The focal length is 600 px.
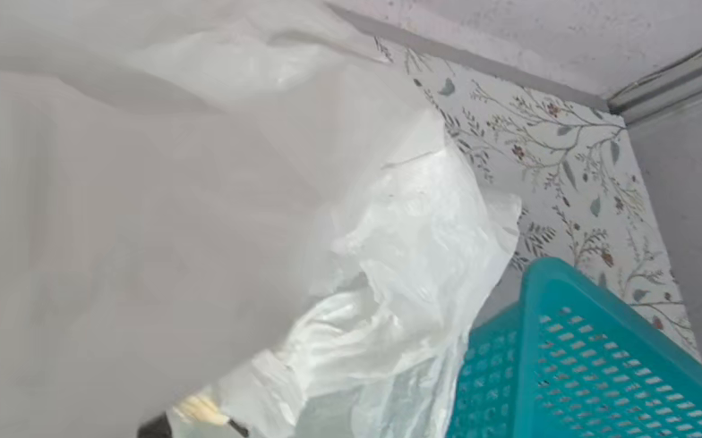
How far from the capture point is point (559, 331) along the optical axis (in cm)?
47.0

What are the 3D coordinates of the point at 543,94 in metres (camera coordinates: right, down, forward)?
(0.191, -0.126, 0.697)

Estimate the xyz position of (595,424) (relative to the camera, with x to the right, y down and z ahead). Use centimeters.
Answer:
(17.9, 14.8, 54.4)

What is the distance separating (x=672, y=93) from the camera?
0.767m

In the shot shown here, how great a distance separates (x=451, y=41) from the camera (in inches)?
24.88

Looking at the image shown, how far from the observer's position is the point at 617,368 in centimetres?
50.2

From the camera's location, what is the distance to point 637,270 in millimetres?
675

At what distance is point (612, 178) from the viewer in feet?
2.336

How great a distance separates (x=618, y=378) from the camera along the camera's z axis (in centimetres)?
50.8

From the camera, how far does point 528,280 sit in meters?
0.415

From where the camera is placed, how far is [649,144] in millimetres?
834

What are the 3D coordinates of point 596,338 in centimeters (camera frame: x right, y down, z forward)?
(15.8, 7.5, 47.6)
